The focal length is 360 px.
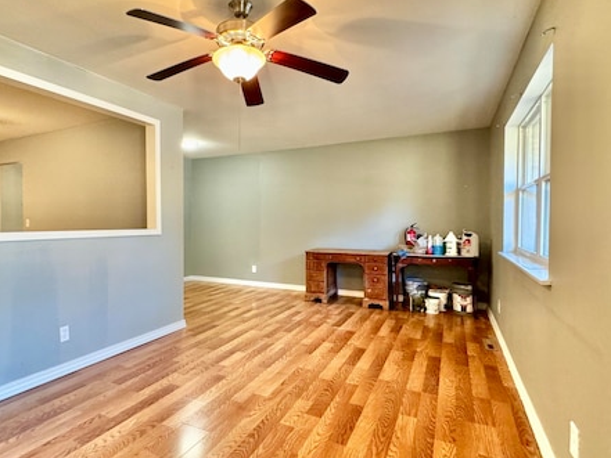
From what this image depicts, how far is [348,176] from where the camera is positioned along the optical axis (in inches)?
218

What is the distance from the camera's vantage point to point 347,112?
4025 millimetres

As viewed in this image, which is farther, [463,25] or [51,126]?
[51,126]

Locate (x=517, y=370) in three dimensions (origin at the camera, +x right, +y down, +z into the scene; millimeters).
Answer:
(1418, 965, 2650)

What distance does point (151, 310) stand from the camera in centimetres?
331

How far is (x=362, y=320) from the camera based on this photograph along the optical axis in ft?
14.0

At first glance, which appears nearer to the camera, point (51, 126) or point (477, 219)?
point (51, 126)

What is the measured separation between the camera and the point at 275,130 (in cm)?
468

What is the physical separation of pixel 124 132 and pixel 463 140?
14.0ft

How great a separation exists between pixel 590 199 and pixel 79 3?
2508 millimetres

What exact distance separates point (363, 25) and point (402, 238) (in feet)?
11.5

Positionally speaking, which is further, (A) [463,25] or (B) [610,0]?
(A) [463,25]

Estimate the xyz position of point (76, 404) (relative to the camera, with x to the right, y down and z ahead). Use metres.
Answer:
(-1.45, 1.11, 2.10)

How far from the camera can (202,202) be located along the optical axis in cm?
655

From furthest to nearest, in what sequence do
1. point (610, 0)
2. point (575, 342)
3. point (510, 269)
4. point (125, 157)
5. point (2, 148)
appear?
1. point (2, 148)
2. point (125, 157)
3. point (510, 269)
4. point (575, 342)
5. point (610, 0)

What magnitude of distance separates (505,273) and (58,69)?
405cm

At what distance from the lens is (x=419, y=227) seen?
5.21 metres

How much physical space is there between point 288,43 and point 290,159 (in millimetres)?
3512

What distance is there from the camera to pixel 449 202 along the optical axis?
510 cm

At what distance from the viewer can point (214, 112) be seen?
3.80m

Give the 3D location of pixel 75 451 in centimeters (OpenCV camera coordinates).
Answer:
(-116, 111, 166)

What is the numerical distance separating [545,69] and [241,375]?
8.75 feet

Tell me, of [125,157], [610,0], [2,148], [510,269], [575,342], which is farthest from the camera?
[2,148]
